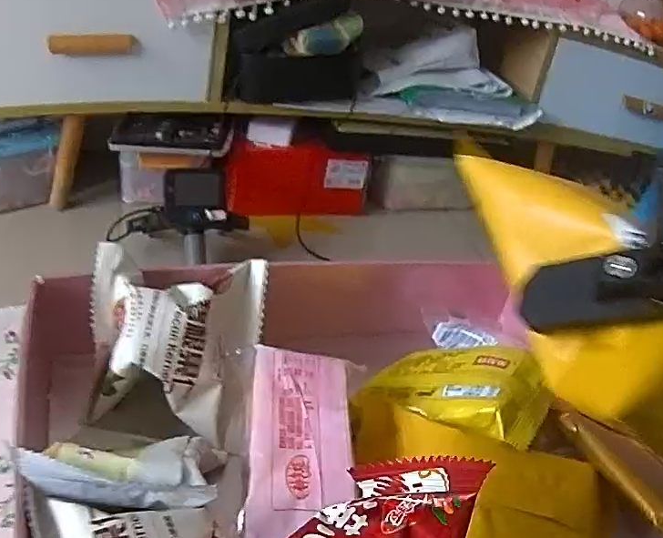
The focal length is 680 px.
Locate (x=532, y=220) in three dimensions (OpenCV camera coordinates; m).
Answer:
(0.053, -0.014, 0.178)

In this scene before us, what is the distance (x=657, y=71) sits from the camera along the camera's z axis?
115.0 centimetres

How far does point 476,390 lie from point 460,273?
0.108 m

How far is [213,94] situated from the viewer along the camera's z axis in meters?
1.007

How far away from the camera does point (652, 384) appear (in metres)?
0.145

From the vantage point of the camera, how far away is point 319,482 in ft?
0.657

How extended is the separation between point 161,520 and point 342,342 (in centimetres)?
17.3

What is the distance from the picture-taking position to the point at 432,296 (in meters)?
0.355

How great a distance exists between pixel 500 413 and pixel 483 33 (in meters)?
1.085

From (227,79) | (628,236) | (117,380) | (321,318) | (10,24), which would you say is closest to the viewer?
(628,236)

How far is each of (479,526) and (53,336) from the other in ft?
0.657

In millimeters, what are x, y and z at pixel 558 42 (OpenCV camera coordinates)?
(379, -402, 1080)

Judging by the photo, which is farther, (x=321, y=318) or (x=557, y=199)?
(x=321, y=318)

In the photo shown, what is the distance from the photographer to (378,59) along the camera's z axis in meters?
1.095

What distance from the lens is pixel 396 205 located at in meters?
1.228

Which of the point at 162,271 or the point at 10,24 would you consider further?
the point at 10,24

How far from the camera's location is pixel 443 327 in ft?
1.148

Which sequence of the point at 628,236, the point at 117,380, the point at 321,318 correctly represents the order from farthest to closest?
the point at 321,318, the point at 117,380, the point at 628,236

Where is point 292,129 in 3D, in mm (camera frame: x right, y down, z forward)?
(-63, -229, 1095)

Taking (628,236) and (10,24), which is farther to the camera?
(10,24)

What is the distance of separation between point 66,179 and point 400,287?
853 mm

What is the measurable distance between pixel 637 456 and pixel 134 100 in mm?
904

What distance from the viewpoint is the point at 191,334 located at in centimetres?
25.8
